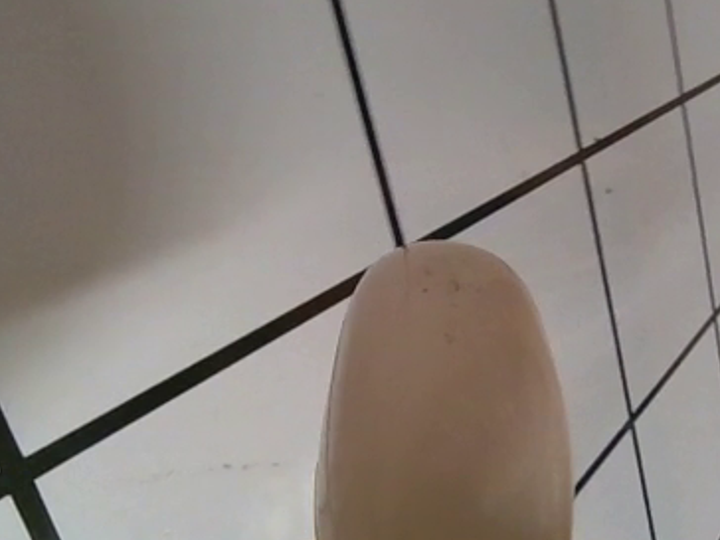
Is the pale rounded case near (442, 426) in excess of 4.9 inches from the lens?
Answer: no
Let me check the distance from pixel (30, 157) to pixel (202, 222). Report lengths in inches.
Answer: 1.3 inches
Of pixel (657, 99) and pixel (517, 362), is the latter farther from the camera?
Answer: no
